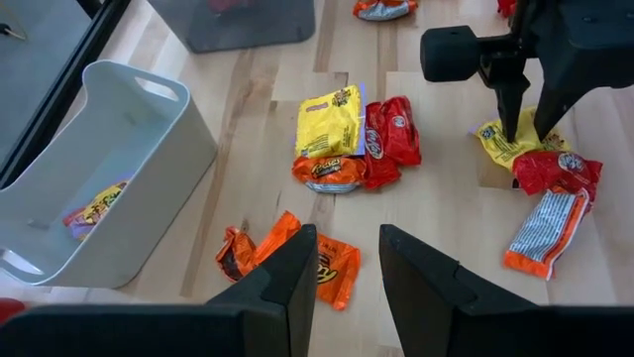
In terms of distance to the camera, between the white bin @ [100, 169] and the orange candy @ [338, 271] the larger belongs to the white bin.
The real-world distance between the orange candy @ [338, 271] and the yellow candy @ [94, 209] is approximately 9.8 in.
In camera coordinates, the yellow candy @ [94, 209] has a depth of 12.4 in.
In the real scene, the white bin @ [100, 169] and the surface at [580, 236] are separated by 18.7 in, point to point.
